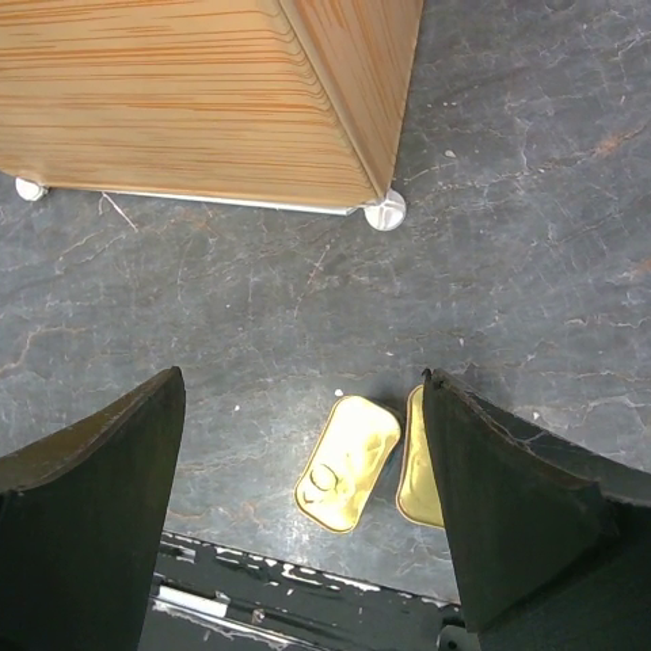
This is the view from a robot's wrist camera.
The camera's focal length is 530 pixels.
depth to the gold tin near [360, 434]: 0.400 metres
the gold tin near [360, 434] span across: 0.053 metres
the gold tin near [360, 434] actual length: 0.098 metres
